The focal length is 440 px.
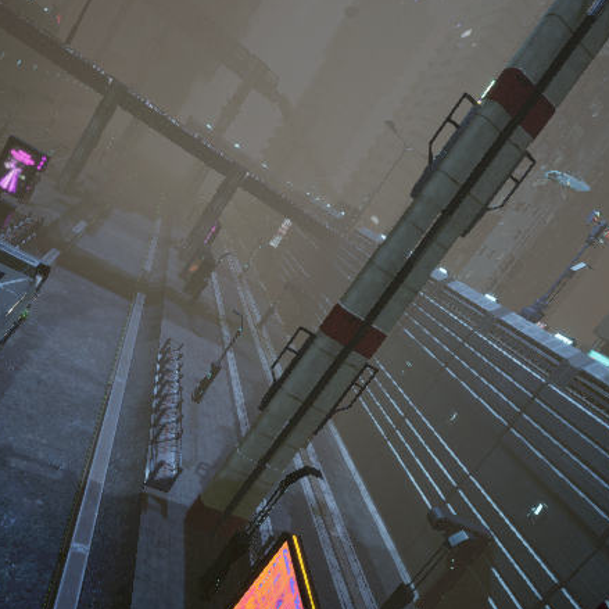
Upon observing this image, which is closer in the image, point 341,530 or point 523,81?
point 523,81

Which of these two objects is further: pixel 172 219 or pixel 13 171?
pixel 172 219

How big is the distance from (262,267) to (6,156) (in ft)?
144

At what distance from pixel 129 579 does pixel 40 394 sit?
9.60 metres

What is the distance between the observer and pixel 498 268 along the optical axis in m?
48.2

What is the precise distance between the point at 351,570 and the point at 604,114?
164 ft

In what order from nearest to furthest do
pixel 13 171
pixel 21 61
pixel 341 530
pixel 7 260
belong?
pixel 7 260 → pixel 341 530 → pixel 13 171 → pixel 21 61

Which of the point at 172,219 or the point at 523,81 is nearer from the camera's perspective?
the point at 523,81

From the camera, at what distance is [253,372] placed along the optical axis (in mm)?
33399

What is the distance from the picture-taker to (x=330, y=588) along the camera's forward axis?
18.8 metres

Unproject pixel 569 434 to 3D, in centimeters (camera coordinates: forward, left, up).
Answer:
(2001, -1161, -571)

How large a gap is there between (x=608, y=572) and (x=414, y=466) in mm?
10418

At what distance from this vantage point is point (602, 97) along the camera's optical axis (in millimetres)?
45590

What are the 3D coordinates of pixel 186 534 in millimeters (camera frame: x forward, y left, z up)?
(16513, 4382, -8486)

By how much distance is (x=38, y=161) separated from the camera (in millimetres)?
25974

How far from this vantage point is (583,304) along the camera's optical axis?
2947 inches

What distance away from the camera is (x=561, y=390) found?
854 inches

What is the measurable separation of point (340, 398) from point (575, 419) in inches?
443

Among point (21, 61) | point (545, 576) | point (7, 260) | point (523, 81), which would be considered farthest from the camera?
point (21, 61)

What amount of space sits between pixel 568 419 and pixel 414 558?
10591mm

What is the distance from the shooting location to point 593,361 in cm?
2186

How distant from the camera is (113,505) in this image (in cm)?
1666

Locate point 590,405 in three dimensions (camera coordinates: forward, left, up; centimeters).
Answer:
(2111, -1322, -467)
